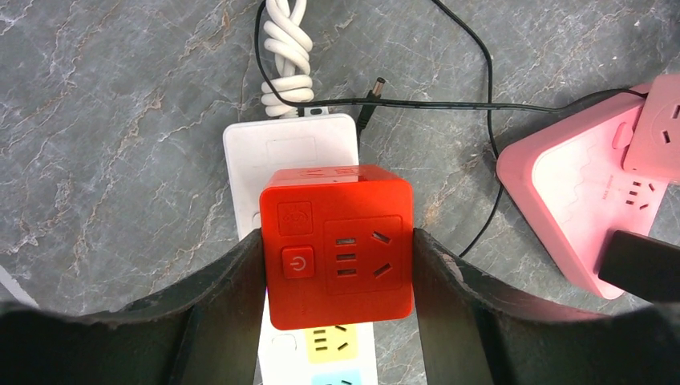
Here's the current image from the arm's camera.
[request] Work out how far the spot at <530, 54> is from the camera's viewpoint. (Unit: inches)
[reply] About 9.3in.
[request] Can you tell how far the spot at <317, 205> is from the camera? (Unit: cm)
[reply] About 13.0cm.
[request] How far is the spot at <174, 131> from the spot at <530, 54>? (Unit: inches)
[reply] About 9.6in.
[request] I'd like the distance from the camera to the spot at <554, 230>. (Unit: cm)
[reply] About 21.9cm.
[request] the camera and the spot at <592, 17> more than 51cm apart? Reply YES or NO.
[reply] NO.
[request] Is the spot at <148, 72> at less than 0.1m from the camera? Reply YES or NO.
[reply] NO.
